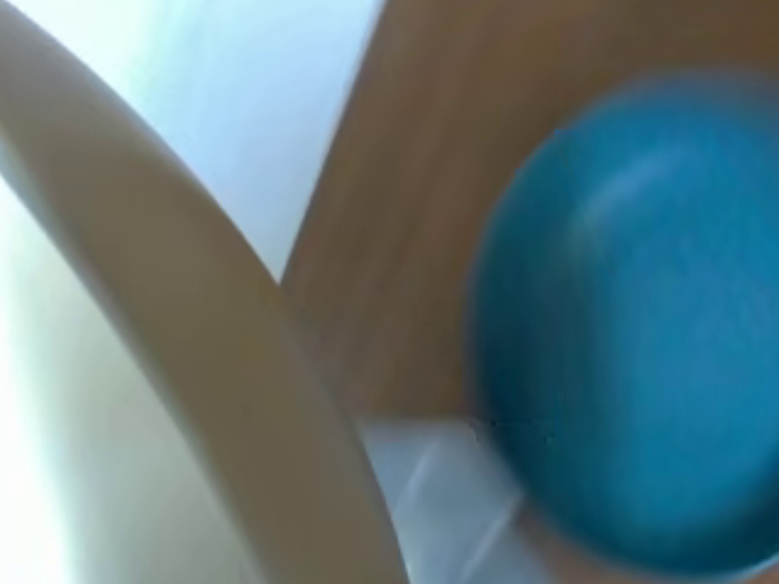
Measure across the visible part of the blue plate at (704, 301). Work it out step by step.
Real size ≈ 22.4 cm
Edges: (699, 76), (699, 580)
Apparent size = 580 - 76 = 504 px
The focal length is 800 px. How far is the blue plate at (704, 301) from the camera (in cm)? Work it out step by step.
Depth = focal length * real size / apparent size = 800 * 22.4 / 504 = 35.6 cm
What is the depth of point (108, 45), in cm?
44.7
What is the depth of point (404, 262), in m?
0.513
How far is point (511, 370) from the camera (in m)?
0.441
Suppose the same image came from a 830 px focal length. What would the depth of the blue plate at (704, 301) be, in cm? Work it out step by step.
Depth = focal length * real size / apparent size = 830 * 22.4 / 504 = 36.9 cm
